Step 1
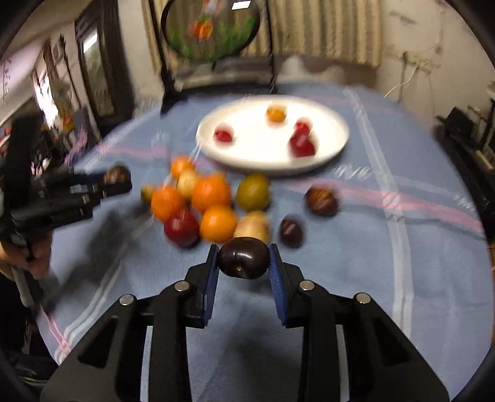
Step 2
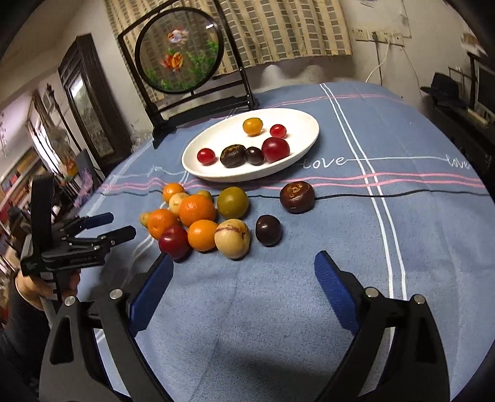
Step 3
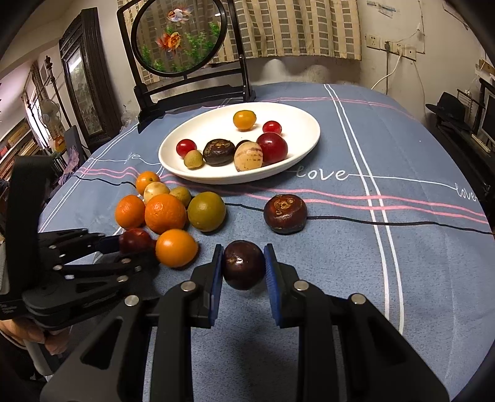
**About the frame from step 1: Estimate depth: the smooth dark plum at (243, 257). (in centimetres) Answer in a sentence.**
Seen from the camera, the smooth dark plum at (243, 257) lies at a depth of 10.7 cm.

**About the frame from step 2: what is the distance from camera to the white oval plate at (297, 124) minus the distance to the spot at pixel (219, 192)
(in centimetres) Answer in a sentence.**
The white oval plate at (297, 124) is farther from the camera than the spot at pixel (219, 192) by 5.9 cm.

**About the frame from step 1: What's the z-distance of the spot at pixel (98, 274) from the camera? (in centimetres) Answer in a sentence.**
The spot at pixel (98, 274) is at a depth of 17.0 cm.

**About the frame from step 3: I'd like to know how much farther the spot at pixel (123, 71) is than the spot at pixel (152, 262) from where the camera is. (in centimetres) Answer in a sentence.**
The spot at pixel (123, 71) sits deeper in the scene than the spot at pixel (152, 262), by 86.2 cm.

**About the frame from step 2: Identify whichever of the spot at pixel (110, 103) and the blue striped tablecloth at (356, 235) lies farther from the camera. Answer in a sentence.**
Measured from the camera, the farther of the spot at pixel (110, 103) and the blue striped tablecloth at (356, 235) is the spot at pixel (110, 103).

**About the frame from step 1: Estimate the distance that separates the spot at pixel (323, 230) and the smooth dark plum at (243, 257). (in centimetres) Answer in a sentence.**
Between the spot at pixel (323, 230) and the smooth dark plum at (243, 257), the distance is 11.3 cm.

